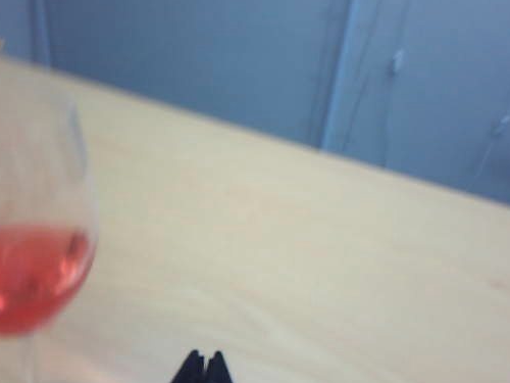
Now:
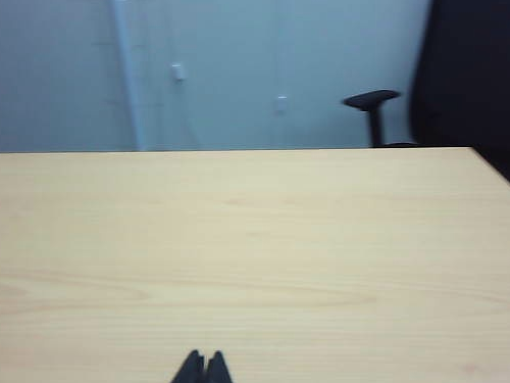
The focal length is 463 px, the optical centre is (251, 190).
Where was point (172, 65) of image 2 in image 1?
[393, 56]
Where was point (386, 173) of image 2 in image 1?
out of view
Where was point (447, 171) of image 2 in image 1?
out of view
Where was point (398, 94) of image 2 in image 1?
out of view
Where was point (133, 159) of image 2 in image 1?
[368, 177]
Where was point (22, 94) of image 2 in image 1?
[237, 48]
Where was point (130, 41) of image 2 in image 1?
[356, 20]
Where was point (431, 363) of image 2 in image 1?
out of view
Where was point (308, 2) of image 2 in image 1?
out of view
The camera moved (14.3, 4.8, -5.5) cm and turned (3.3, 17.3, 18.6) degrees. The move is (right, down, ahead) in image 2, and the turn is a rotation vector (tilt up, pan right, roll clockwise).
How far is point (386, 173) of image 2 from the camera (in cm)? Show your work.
In image 1: out of view, so can't triangulate
Depth ≈ 64.1 cm
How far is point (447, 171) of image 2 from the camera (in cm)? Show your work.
In image 1: out of view, so can't triangulate
Depth ≈ 64.1 cm
